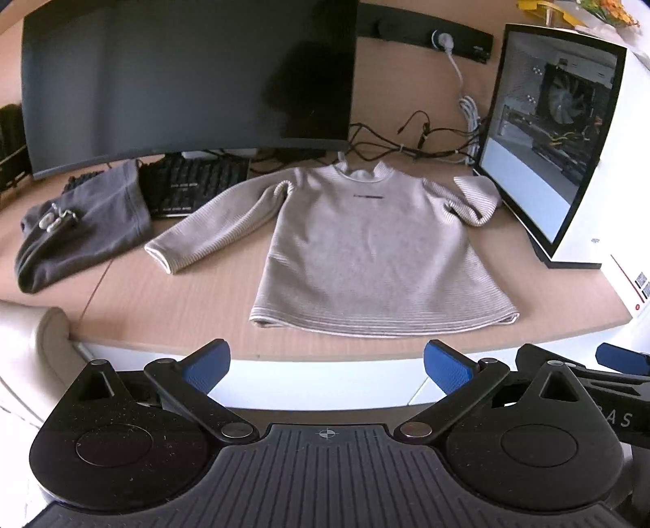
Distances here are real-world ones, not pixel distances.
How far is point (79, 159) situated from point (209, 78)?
33.9 cm

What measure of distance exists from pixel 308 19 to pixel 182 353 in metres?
0.502

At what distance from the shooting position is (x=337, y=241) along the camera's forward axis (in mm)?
438

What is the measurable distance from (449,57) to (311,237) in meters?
0.496

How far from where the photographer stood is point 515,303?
1.234ft

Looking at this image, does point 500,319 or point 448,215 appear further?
point 448,215

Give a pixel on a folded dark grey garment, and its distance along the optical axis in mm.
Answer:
(81,228), 414 mm

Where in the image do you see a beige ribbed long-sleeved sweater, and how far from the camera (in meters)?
[365, 252], 0.425 meters

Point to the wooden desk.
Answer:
(162,309)

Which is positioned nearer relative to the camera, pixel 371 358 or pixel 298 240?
pixel 371 358

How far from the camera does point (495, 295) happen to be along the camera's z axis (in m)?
0.360

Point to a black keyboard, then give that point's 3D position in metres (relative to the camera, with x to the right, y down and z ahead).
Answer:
(190, 187), at (-0.229, -0.138, 0.478)

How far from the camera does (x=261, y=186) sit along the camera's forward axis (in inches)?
19.13

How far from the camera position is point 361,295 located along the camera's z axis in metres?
0.363

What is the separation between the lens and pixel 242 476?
0.148ft

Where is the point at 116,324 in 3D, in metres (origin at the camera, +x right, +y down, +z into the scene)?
(-0.256, 0.070, 0.310)

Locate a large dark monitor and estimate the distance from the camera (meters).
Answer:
(182,81), 0.409 meters

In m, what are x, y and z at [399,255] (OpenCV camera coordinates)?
(0.106, -0.017, 0.423)

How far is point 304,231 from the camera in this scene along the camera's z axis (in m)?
0.448

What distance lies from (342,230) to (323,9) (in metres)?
0.365

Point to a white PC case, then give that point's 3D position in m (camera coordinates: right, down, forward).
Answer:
[568,142], at (0.417, -0.213, 0.362)

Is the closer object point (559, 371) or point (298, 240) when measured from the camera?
point (559, 371)

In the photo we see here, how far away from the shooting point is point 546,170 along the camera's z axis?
1.395 feet
